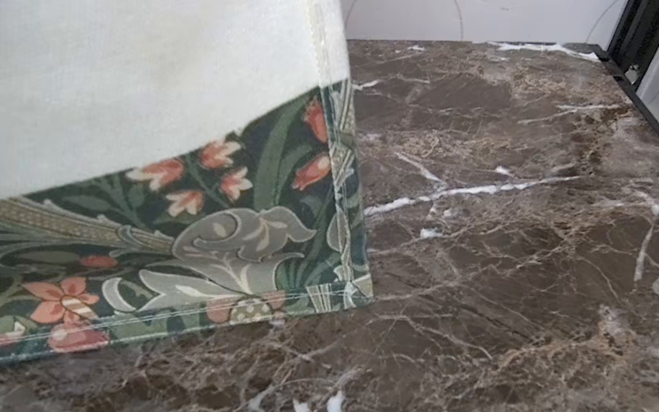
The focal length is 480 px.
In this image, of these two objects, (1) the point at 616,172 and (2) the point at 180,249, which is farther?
(1) the point at 616,172

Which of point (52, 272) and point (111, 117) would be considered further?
point (52, 272)

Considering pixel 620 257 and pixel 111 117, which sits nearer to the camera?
pixel 111 117

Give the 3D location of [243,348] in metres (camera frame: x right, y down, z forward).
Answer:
(-0.035, 0.057, 0.200)

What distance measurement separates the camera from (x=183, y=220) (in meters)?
0.16

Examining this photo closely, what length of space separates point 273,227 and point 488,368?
105 millimetres

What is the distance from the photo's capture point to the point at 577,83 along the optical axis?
356 mm

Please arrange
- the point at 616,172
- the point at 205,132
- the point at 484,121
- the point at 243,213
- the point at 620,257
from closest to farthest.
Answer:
the point at 205,132, the point at 243,213, the point at 620,257, the point at 616,172, the point at 484,121

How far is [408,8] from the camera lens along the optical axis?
1.394 feet

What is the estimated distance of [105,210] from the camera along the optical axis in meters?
0.15

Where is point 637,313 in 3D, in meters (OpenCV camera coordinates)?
(0.148, 0.047, 0.211)

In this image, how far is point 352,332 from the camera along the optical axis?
0.20 m

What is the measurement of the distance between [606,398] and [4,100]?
220 mm

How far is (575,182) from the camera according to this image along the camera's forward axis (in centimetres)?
27.8

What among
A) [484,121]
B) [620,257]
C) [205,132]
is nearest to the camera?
[205,132]

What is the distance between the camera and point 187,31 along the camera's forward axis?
0.13 metres

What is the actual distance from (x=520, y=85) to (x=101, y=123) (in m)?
0.30

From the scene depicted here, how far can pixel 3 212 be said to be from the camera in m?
0.14

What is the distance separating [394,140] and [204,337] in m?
0.16

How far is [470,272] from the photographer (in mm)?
229

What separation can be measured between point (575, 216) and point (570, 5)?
0.24m

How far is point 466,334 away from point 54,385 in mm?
168

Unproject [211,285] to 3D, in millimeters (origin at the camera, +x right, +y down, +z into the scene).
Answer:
(-49, 33, 209)
